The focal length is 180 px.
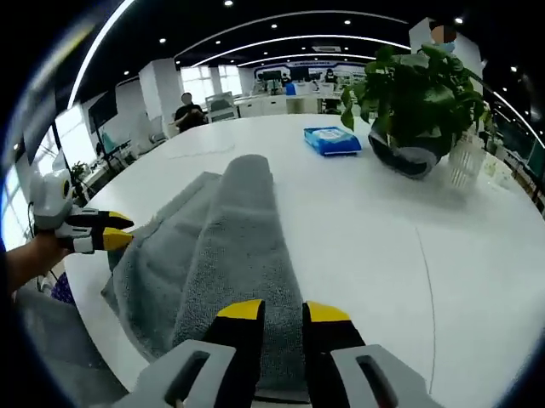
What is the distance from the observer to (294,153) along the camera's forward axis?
42.5cm

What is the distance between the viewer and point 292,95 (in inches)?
97.29

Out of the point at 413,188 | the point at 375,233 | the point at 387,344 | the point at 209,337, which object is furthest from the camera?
the point at 413,188

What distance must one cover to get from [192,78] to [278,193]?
562.9 cm

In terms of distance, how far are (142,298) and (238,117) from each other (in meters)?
2.955

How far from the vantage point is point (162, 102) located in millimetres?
2724

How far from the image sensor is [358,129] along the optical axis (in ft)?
1.881

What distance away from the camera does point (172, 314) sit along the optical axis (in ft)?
0.447

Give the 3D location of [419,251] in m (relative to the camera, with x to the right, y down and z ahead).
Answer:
(0.177, 0.043, 0.176)

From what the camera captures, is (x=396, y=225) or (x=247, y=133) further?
(x=247, y=133)

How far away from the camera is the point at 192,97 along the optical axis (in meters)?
2.186

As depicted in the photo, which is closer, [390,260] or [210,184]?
[390,260]

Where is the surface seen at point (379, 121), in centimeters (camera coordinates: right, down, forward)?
(19.3, -18.8, 27.4)

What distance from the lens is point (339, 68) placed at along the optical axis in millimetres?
3678

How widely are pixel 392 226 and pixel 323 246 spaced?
0.354 ft

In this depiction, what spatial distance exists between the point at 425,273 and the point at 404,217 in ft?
0.325

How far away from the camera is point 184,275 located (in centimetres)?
18.0
